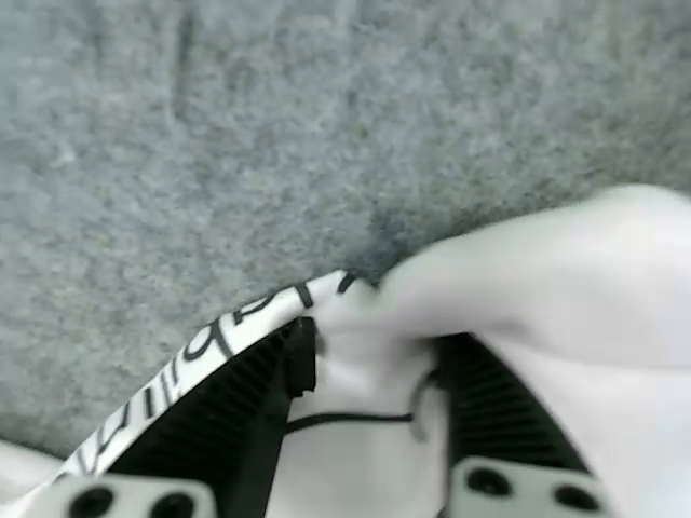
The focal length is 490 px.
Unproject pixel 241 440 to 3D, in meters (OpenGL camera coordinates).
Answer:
(-0.017, -0.034, -0.089)

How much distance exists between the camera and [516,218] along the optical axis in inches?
4.40

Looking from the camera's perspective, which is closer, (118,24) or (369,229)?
(118,24)

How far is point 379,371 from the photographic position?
0.124 m

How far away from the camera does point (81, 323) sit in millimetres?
129

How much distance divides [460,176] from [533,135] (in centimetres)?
1.7

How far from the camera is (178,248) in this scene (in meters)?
0.119

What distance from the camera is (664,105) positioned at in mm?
104

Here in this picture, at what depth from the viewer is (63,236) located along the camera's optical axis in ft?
0.381

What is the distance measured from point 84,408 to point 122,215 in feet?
0.214

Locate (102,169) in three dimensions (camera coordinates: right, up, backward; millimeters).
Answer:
(-51, 18, -109)

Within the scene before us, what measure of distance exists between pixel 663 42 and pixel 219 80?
90mm

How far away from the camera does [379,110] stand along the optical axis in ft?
0.339

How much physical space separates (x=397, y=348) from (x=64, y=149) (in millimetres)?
88

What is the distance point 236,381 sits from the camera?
10.3cm

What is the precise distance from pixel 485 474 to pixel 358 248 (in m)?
0.057

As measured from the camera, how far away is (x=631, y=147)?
0.108 m

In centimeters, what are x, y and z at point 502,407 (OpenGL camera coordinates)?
(3.2, -3.0, -9.4)

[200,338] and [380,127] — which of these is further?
[200,338]

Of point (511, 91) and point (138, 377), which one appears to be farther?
point (138, 377)

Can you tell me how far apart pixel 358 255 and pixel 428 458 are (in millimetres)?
60
